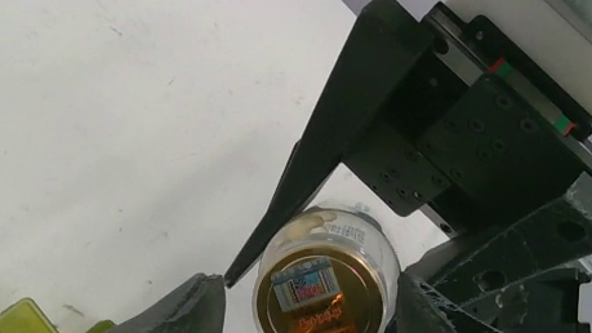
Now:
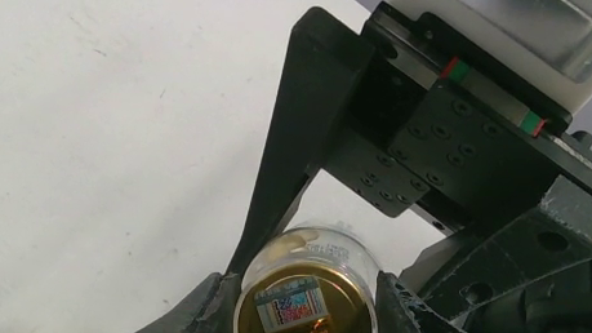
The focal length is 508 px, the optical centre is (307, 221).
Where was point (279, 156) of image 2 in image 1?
[323, 134]
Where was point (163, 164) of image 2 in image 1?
[164, 148]
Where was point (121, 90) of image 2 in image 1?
[132, 71]
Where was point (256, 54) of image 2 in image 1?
[266, 59]
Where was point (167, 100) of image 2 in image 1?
[175, 87]
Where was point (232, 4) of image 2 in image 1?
[249, 8]
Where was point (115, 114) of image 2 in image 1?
[123, 92]
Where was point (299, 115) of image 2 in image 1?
[352, 97]
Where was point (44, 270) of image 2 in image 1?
[32, 233]
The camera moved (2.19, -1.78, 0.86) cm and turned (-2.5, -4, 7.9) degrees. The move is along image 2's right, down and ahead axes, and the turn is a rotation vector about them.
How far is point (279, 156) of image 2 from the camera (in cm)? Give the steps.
Match in image 1: (323, 134)
Lens distortion: small
Without the rotation = (323, 134) rotated by (2.5, 4, -7.9) degrees = (345, 107)
Shift in x = 345 - 279 = 66 px
Pixels from centre = 345 - 307 = 38 px
Depth = (focal length · move right - pixels from centre · move ahead) / shift = (508 · 2.19 - 38 · 0.86) / 66 = (1112.52 - 32.68) / 66 = 1079.84 / 66 = 16.4 cm
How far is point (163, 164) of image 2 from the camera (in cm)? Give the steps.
Match in image 1: (164, 148)
Lens distortion: small
Without the rotation = (164, 148) rotated by (2.5, 4, -7.9) degrees = (191, 145)
Shift in x = 191 - 163 = 28 px
Pixels from centre = 191 - 307 = -116 px
Depth = (focal length · move right - pixels from centre · move ahead) / shift = (508 · 2.19 - (-116) · 0.86) / 28 = (1112.52 - (-99.76)) / 28 = 1212.28 / 28 = 43.3 cm
